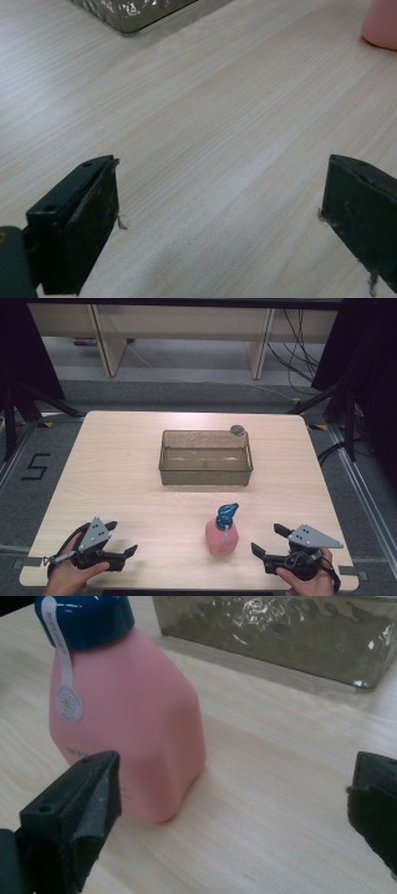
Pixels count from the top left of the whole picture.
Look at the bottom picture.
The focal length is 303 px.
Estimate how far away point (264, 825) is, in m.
0.183
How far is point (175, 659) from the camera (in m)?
0.334
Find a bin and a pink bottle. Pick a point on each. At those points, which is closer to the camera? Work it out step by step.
Bin: at (286, 621), depth: about 25.8 cm
Pink bottle: at (135, 725), depth: about 13.8 cm
Depths: 13.8 < 25.8
Answer: pink bottle
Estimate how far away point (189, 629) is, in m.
0.343
